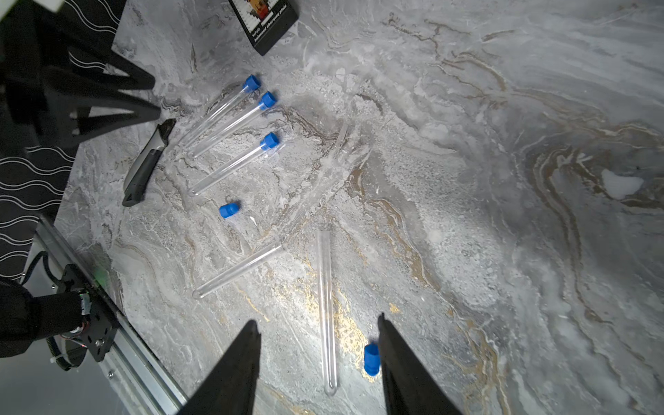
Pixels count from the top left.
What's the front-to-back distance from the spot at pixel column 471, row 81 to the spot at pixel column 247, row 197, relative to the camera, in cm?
8.8 cm behind.

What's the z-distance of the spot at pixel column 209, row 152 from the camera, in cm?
The depth is 34.0 cm.

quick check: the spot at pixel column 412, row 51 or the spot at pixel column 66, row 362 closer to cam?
The spot at pixel column 412, row 51 is the nearer one.

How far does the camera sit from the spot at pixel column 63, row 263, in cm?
It's about 47.4 cm away.

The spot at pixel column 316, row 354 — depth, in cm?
Approximately 24.3 cm.

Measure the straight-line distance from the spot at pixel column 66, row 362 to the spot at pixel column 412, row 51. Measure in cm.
Best guess: 70.3 cm.

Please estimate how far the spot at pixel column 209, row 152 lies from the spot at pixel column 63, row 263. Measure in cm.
Close to 42.9 cm.

